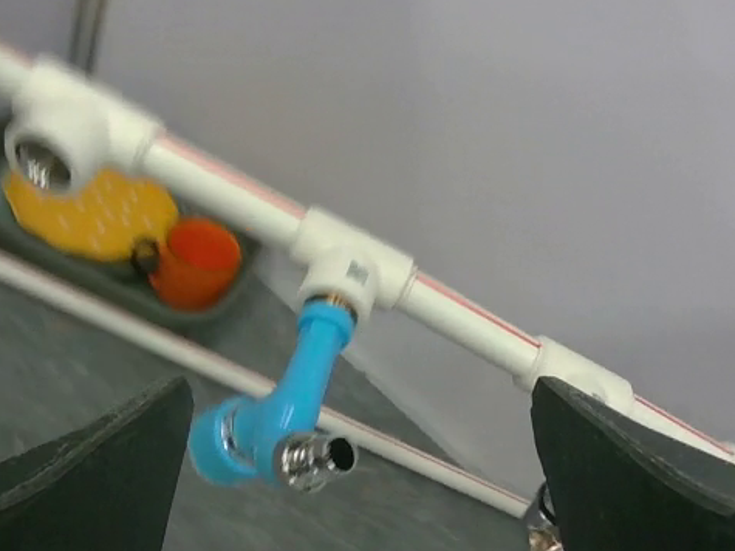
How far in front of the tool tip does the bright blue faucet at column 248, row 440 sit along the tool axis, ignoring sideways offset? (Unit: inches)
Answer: Roughly 1.8 inches
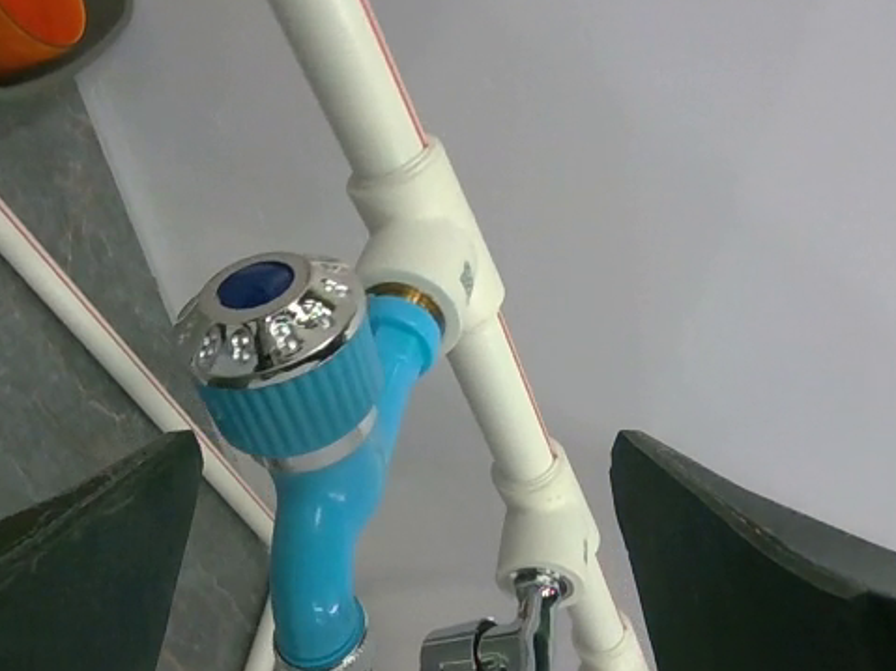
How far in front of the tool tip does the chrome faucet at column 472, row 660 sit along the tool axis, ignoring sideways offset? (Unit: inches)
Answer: Roughly 0.5 inches
